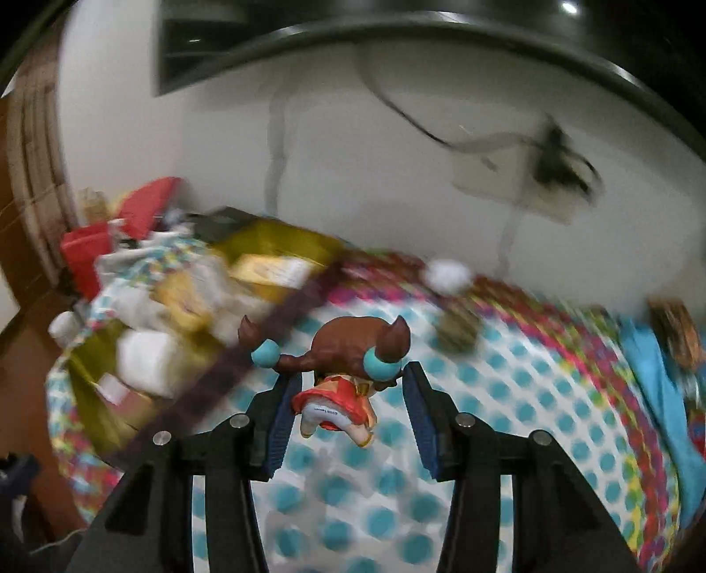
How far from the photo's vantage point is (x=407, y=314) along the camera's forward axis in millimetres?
304

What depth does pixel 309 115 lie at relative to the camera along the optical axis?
33.8 centimetres

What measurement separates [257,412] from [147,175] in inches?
34.00

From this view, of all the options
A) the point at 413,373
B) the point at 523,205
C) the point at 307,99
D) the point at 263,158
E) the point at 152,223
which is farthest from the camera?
the point at 152,223

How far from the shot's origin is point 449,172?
1.023 ft

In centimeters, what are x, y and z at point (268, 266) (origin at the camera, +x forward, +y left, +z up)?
(31.3, 10.0, 3.9)

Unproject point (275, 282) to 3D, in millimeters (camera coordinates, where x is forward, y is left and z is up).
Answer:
(290, 84, 19)

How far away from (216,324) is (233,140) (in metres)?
0.381

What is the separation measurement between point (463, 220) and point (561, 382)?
0.803ft

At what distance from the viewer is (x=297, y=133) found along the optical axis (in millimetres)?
365

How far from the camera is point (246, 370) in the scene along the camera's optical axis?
227 mm

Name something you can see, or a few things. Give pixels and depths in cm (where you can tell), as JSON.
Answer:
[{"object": "figurine", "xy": [340, 379]}, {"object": "dotted desk", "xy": [508, 397], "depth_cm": 21.4}]

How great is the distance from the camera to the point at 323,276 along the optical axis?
287 millimetres

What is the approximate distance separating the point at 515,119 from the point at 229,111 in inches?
18.42

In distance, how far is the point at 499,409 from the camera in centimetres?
20.6

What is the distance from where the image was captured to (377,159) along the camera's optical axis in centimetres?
34.4

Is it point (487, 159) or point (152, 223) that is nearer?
point (487, 159)

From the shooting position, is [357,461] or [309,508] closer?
[309,508]
